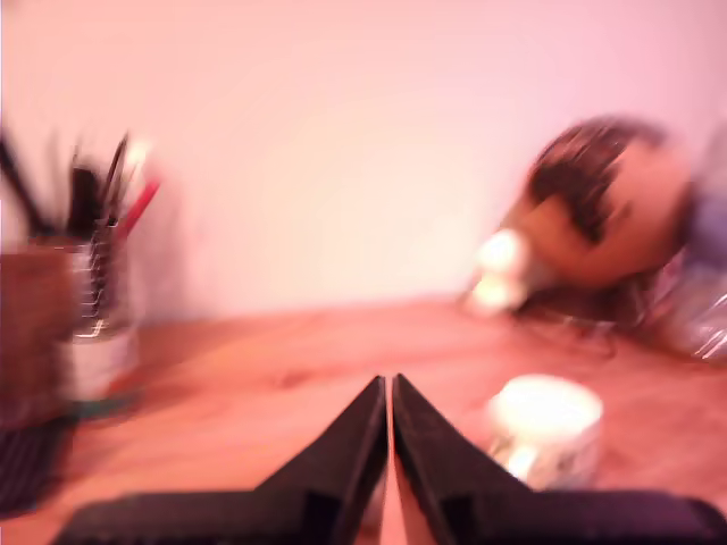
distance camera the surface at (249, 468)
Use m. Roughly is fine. around 0.40m
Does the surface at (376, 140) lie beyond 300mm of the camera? yes
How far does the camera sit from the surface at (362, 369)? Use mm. around 555mm
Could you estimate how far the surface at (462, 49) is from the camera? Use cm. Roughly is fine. around 73cm
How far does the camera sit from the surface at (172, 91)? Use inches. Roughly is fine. around 25in
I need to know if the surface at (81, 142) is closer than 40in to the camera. yes
